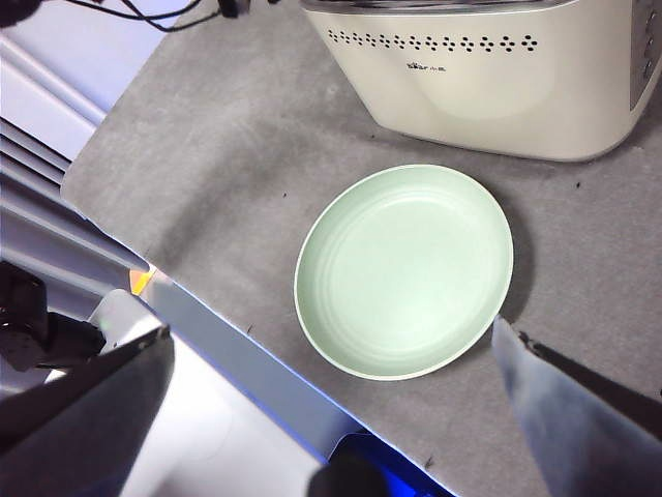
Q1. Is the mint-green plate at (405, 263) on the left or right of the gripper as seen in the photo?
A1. right

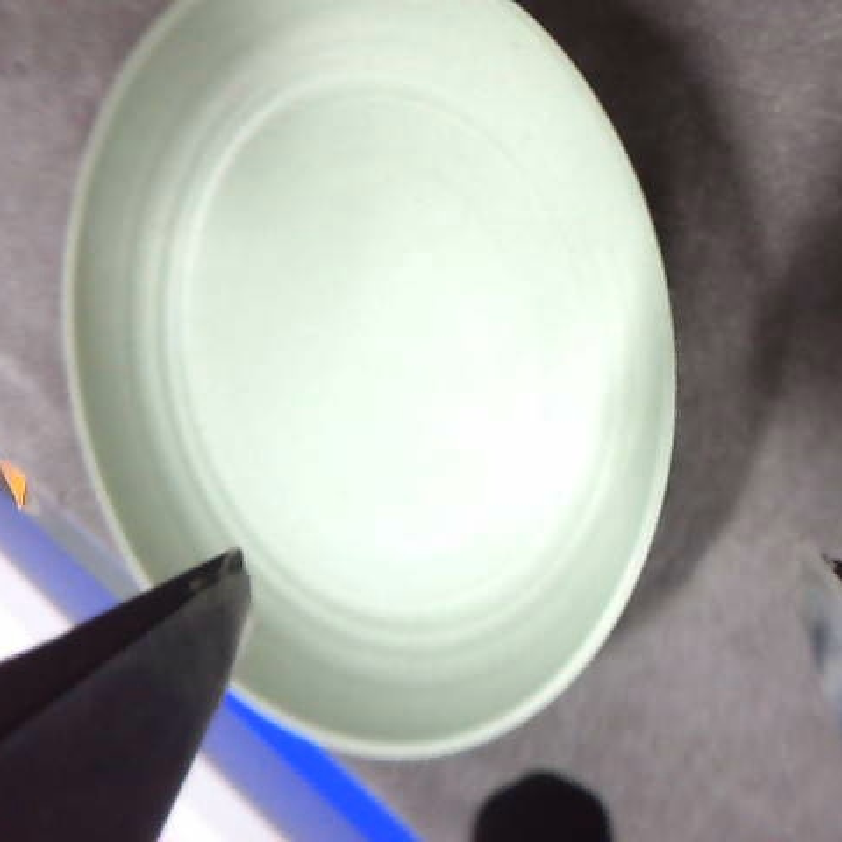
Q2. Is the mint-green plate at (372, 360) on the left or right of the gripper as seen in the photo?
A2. left

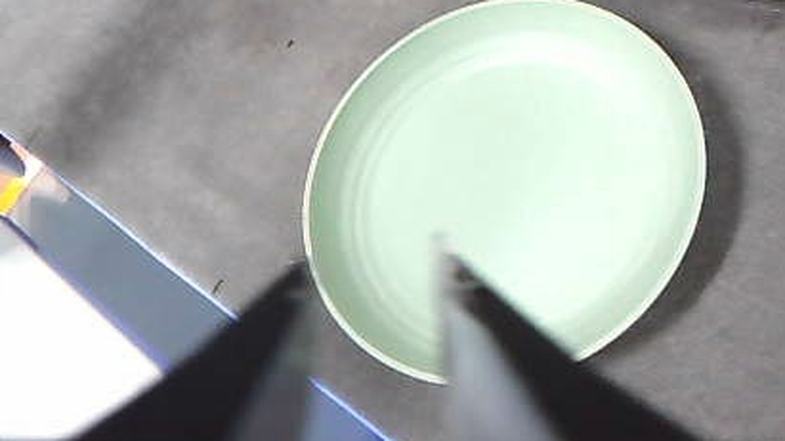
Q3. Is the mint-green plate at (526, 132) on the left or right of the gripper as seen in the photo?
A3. right

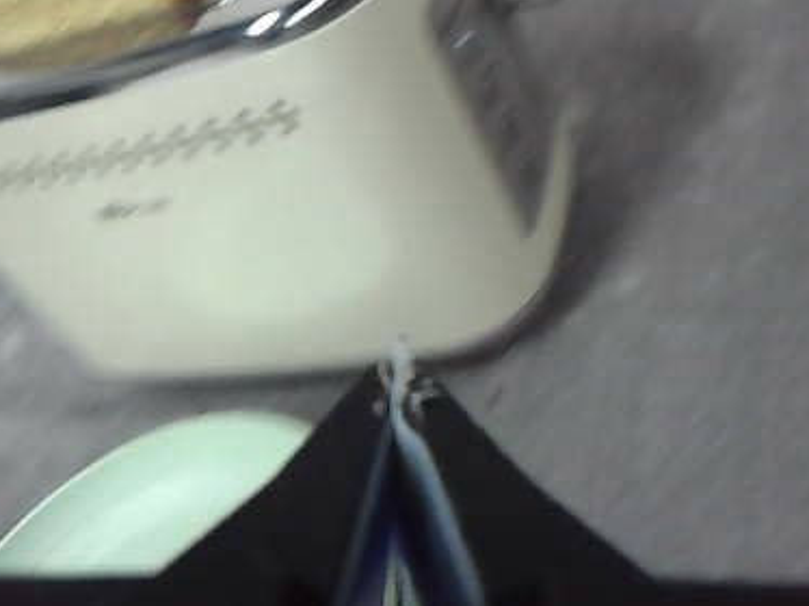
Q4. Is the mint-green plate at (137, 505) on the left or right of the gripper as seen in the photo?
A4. left

